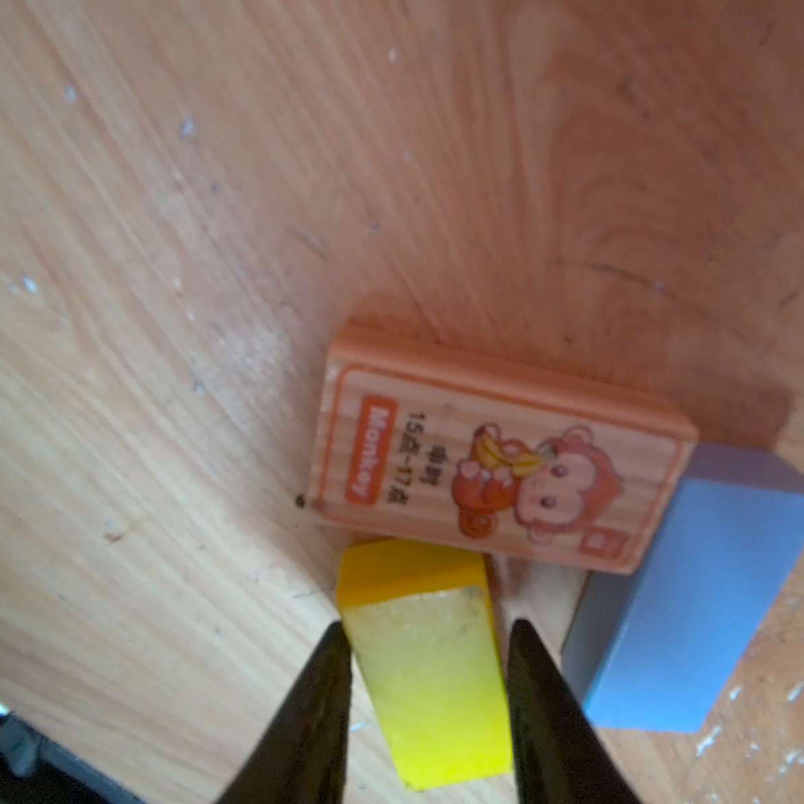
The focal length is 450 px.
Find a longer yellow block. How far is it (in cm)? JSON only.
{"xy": [413, 598], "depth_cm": 8.5}
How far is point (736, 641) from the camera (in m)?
0.09
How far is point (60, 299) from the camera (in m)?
0.07
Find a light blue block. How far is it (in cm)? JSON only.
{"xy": [663, 626], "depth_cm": 8.8}
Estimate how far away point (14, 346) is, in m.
0.08
